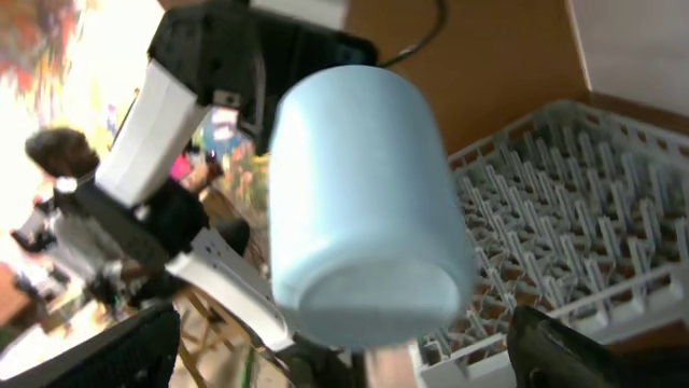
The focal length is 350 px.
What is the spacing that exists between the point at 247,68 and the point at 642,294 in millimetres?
458

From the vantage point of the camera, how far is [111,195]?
38.6 cm

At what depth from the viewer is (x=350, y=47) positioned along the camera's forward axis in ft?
0.67

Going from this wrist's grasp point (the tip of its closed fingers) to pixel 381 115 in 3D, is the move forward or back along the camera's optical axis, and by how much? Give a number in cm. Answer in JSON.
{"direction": "forward", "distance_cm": 2.4}

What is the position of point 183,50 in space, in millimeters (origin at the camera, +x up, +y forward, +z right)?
(110, 267, -121)

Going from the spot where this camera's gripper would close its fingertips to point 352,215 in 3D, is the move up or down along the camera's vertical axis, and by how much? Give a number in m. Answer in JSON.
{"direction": "up", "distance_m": 0.029}

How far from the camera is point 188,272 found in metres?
0.44

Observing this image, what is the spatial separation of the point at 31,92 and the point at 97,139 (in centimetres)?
62.8

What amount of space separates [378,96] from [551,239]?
1.784ft

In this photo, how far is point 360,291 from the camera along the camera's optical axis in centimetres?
9.4

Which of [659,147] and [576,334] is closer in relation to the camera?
[576,334]

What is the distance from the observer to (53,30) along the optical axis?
111.86 inches

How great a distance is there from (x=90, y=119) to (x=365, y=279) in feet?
12.41

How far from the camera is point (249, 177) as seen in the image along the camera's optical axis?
9.178 feet

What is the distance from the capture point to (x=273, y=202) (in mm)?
116

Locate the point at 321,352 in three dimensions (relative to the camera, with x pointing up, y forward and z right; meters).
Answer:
(-0.234, 0.510, -0.029)

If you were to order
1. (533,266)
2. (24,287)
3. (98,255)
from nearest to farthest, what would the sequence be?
(533,266)
(98,255)
(24,287)

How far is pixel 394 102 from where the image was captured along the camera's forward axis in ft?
0.41

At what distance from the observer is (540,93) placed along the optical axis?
89.0 centimetres

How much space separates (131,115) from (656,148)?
0.72m

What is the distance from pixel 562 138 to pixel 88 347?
815mm

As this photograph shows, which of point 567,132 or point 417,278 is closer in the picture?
point 417,278

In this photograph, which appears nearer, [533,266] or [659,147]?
[533,266]

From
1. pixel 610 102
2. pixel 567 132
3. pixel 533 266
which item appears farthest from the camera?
pixel 610 102

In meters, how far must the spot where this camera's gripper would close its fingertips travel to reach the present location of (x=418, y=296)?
0.02

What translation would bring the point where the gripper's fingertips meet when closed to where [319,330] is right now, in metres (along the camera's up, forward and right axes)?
(-0.007, 0.011, -0.007)

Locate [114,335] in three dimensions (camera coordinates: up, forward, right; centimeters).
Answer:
(-3.0, 7.2, -4.7)
